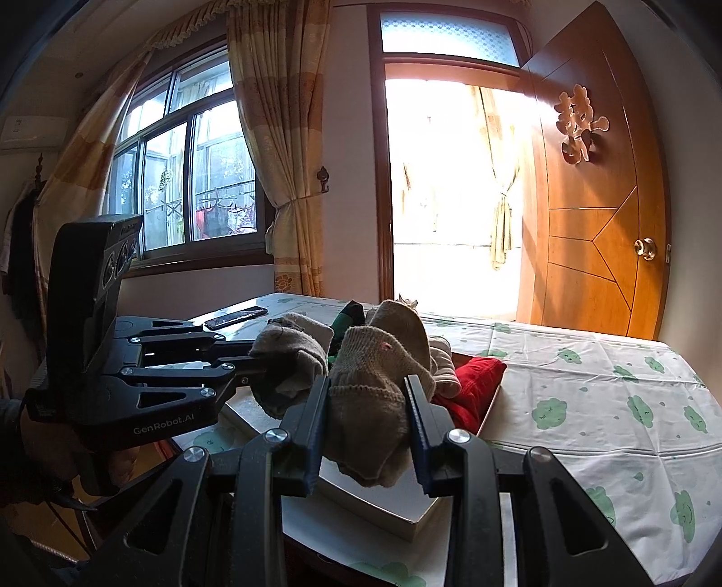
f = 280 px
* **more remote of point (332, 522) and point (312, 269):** point (312, 269)
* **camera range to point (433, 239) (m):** 2.66
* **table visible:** yes
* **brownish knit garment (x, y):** (374, 393)
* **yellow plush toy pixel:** not in this picture
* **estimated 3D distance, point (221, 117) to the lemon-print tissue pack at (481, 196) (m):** not in this picture
